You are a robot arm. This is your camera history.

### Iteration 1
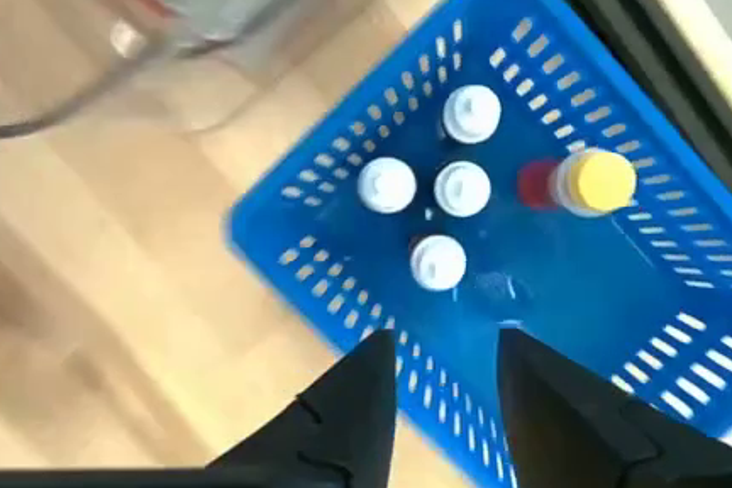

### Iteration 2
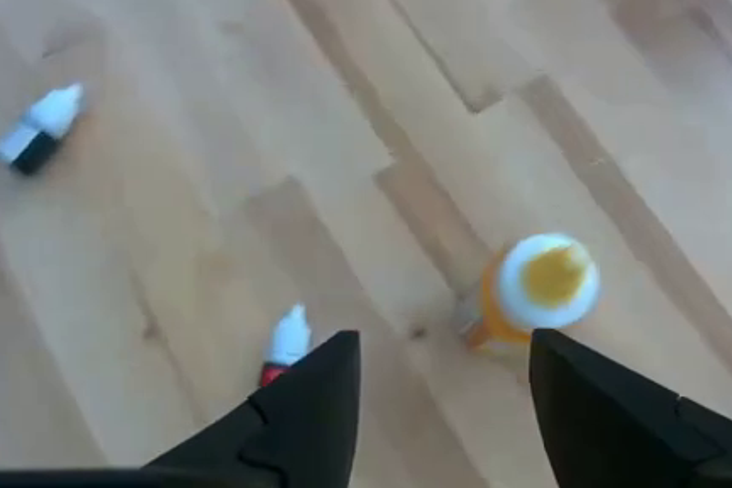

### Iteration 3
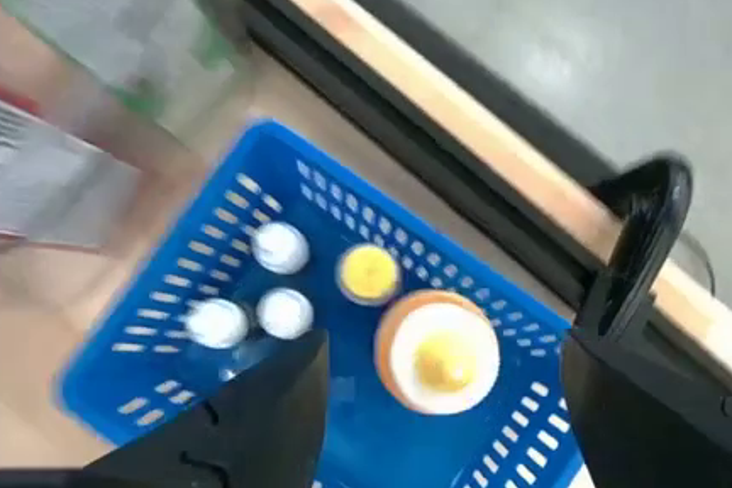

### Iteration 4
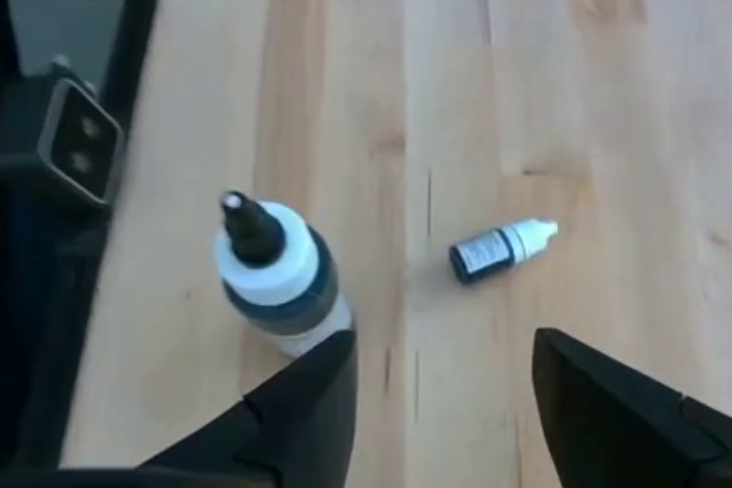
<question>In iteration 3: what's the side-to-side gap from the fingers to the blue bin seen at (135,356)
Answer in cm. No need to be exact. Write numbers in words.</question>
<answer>left eleven centimetres</answer>
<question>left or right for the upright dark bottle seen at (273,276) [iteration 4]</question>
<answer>left</answer>
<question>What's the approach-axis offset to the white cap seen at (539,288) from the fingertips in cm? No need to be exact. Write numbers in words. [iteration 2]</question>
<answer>four centimetres</answer>
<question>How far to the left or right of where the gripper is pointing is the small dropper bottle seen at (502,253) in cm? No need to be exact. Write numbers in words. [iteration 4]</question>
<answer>right three centimetres</answer>
